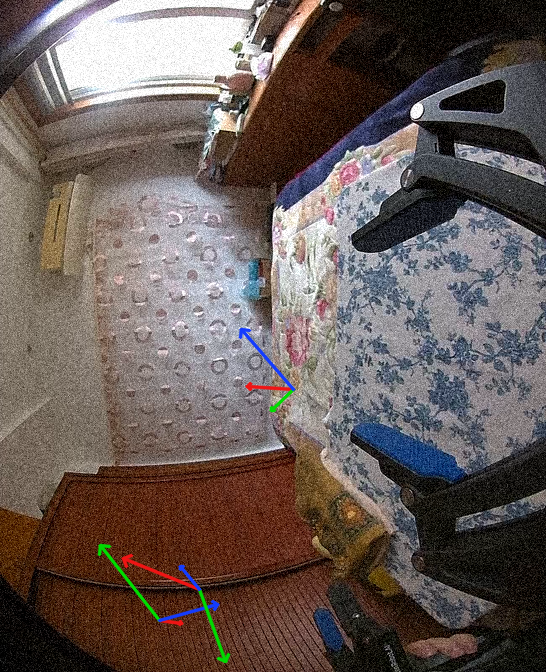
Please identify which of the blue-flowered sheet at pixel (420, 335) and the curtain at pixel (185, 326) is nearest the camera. The blue-flowered sheet.
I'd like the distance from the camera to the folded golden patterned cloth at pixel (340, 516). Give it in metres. 0.36 metres or so.
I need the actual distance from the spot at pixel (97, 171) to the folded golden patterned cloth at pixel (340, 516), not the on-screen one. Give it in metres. Straight line: 2.64 metres.
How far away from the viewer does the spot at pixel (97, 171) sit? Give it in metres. Somewhere near 1.42 metres.
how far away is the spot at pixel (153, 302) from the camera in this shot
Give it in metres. Somewhere near 1.78 metres.
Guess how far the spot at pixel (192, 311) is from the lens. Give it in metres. About 1.90 metres from the camera.
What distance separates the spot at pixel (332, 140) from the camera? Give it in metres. Close to 1.23 metres.
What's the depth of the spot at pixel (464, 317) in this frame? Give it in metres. 0.21 metres, roughly.
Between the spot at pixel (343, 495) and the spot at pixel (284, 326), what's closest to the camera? Going with the spot at pixel (343, 495).
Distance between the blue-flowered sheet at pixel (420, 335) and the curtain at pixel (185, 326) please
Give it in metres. The distance is about 1.87 metres.
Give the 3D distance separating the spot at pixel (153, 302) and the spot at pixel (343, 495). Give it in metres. My estimate is 1.87 metres.
